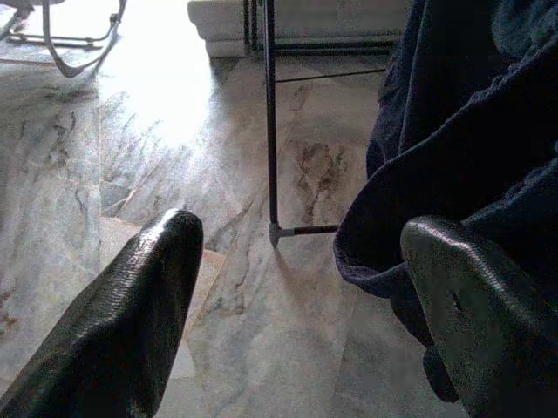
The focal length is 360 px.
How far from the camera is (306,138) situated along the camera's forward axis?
3.437 feet

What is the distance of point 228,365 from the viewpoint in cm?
67.2

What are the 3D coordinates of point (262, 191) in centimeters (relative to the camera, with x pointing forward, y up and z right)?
(92.3, 4.4, -5.2)

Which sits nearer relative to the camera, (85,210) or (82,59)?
(85,210)

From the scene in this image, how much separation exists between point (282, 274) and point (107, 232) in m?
0.426

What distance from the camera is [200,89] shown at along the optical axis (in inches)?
46.28

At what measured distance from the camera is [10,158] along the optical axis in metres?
0.967

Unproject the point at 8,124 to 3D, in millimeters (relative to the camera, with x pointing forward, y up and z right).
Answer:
(1047, 251, -818)

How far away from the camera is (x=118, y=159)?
0.975m

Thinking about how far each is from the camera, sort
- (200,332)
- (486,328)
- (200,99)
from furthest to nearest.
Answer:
(200,99), (200,332), (486,328)

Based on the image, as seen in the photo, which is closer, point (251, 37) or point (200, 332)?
point (200, 332)

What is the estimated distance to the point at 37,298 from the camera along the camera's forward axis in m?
0.732

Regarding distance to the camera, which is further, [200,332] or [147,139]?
[147,139]

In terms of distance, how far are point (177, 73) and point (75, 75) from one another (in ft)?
1.058

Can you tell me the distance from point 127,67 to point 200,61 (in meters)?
0.252

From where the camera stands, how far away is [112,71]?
122.0 cm

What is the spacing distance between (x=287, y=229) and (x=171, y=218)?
71.7 centimetres

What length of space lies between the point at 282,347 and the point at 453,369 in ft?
2.182

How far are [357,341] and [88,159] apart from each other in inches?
33.00

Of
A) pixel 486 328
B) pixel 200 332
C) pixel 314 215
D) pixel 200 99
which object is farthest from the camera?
pixel 200 99

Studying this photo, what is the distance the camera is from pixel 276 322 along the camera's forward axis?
0.725 meters

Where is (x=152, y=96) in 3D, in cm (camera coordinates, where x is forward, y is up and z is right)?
(114.5, 36.4, -42.4)

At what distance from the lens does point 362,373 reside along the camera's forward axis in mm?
676
